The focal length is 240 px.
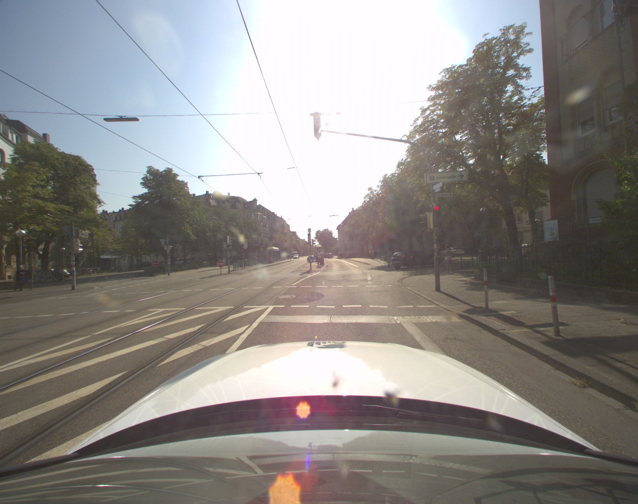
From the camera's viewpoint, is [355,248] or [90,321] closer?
[90,321]

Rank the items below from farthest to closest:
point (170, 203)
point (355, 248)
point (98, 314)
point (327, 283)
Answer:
point (355, 248), point (170, 203), point (327, 283), point (98, 314)

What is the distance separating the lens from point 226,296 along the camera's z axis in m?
8.94

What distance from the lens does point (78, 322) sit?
603 centimetres

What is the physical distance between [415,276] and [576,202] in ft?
26.5

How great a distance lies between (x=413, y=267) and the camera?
64.5 feet

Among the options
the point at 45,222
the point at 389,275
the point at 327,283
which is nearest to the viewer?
the point at 327,283

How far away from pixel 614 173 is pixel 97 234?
44733 millimetres

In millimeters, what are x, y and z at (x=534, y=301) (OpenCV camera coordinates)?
(5279, 1253, 5960)

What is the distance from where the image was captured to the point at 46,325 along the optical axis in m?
5.90

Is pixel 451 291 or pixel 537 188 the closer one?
pixel 451 291

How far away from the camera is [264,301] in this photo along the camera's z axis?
7643mm

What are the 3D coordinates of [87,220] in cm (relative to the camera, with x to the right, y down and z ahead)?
(-2638, -328, 2666)

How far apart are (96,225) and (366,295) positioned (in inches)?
1386

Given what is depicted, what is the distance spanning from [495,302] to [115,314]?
10.4m

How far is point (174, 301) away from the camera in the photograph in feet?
27.5

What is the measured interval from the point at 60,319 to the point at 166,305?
93.3 inches

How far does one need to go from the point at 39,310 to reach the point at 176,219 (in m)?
23.2

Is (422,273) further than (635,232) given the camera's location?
Yes

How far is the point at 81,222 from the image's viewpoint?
26325mm

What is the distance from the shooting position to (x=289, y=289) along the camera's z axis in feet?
33.3

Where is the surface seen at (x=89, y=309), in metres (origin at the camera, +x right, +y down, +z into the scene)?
(-7.79, 1.93, 7.96)

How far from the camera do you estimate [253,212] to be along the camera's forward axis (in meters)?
73.8
